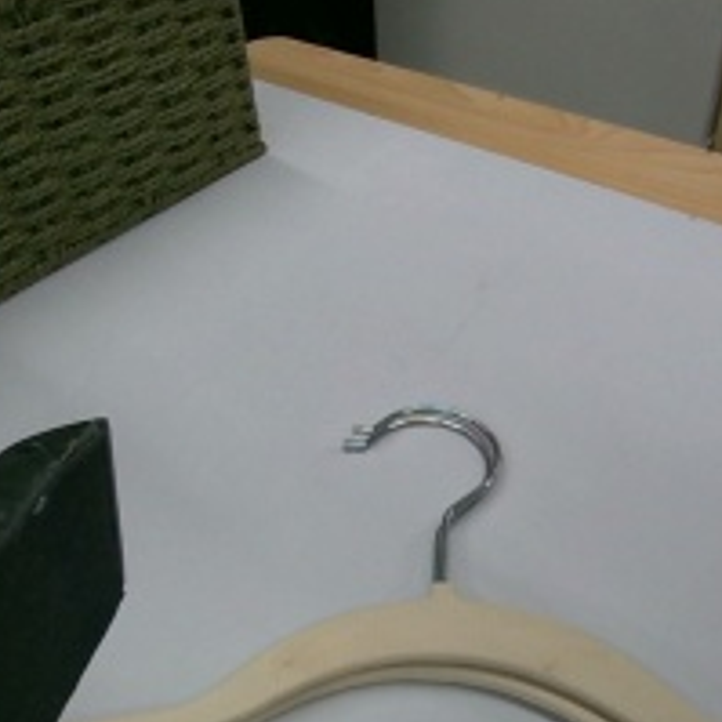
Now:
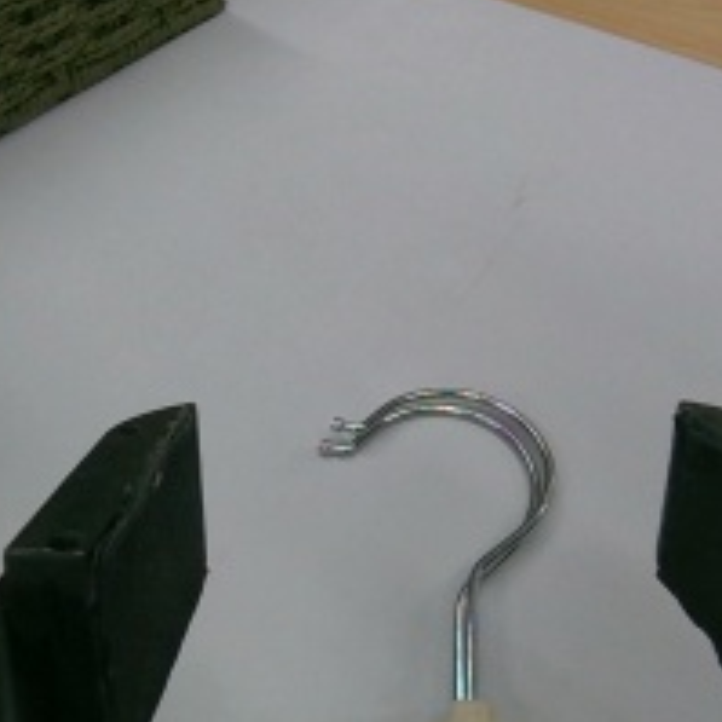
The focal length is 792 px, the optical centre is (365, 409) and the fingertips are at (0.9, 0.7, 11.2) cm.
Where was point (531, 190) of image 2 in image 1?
[490, 280]
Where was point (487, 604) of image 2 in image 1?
[457, 537]
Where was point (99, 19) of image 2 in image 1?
[178, 161]
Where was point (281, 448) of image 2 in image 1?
[314, 447]
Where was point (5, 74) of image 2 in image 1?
[110, 199]
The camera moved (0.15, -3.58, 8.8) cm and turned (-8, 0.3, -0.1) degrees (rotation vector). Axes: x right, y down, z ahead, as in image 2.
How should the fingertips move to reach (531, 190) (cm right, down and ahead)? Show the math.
Same point in image 1: (490, 280)
Lens distortion: small
With the camera's turn undone = (490, 280) rotated by (8, -0.3, 0.1) degrees = (490, 163)
Disparity in x = 490 − 531 = -41 px
Pixels from centre = 490 − 365 = 125 px
Depth = (focal length × move right − pixels from centre × move ahead) ÷ disparity = (792 × 0.15 − 125 × 8.8) ÷ (-41) = (118.8 − 1100) ÷ (-41) = -981.2 ÷ (-41) = 23.9 cm
Right of the camera = (x − centre x) × depth ÷ focal length = (531 − 365) × 23.9 ÷ 792 = 5.0 cm
Down from the camera = (y − centre y) × depth ÷ focal length = (190 − 409) × 23.9 ÷ 792 = -6.6 cm
From the fingertips = (right, down, depth) − fingertips = (5.0, -6.6, 23.9) − (0.9, 0.7, 11.2) = (4.1, -7.3, 12.7) cm
Is that point where the fingertips would close? no
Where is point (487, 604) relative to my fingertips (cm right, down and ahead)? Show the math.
Same point in image 1: (457, 537)
Lens distortion: small
With the camera's turn undone = (457, 537) rotated by (8, -0.3, 0.1) degrees = (452, 425)
Disparity in y = 425 − 604 = -179 px
Pixels from centre = 425 − 409 = 16 px
Depth = (focal length × move down − pixels from centre × move ahead) ÷ disparity = (792 × (-3.58) − 16 × 8.8) ÷ (-179) = (-2835.36 − 140.8) ÷ (-179) = -2976.16 ÷ (-179) = 16.6 cm
Right of the camera = (x − centre x) × depth ÷ focal length = (487 − 365) × 16.6 ÷ 792 = 2.6 cm
Down from the camera = (y − centre y) × depth ÷ focal length = (604 − 409) × 16.6 ÷ 792 = 4.1 cm
From the fingertips = (right, down, depth) − fingertips = (2.6, 4.1, 16.6) − (0.9, 0.7, 11.2) = (1.7, 3.4, 5.4) cm
Is that point where the fingertips would close? no
